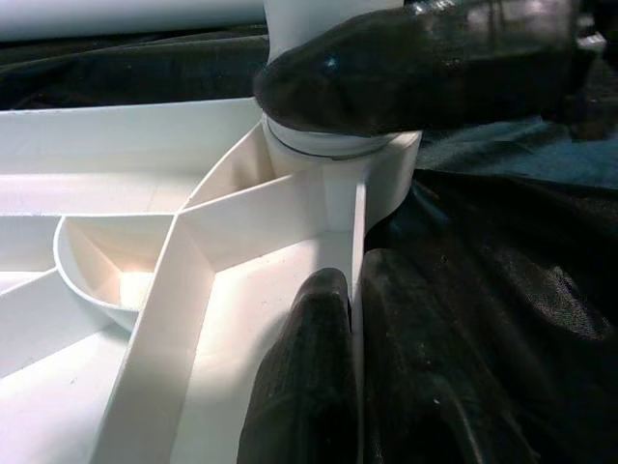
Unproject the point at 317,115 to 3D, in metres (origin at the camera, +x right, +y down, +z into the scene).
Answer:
(0.001, -0.028, 0.097)

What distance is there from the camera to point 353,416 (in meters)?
0.062

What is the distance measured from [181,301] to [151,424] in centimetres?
3.5

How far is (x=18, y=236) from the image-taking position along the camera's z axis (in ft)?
0.443

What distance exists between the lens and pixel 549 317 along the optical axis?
101 mm

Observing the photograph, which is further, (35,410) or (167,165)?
(167,165)

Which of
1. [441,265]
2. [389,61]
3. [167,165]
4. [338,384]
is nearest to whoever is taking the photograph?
[338,384]

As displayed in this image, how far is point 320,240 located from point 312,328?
0.074 metres

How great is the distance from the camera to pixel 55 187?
0.191 metres

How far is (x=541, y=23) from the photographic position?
0.076 meters

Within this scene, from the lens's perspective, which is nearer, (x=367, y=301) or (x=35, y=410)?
(x=367, y=301)

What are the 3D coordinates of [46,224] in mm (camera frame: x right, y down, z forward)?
(-89, -2, 130)

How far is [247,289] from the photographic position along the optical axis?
13.3 centimetres

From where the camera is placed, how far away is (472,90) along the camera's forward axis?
0.083 meters

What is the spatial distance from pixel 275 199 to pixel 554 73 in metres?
0.082

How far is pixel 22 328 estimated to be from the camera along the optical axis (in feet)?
0.403

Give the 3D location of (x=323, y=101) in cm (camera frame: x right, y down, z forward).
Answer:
(0.3, -3.1, 9.4)

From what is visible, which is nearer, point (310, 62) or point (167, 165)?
point (310, 62)

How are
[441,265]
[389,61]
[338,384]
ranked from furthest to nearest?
[441,265], [389,61], [338,384]

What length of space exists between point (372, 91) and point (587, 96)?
45mm

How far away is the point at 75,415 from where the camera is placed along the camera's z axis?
0.117 m

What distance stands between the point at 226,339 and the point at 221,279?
0.96 inches
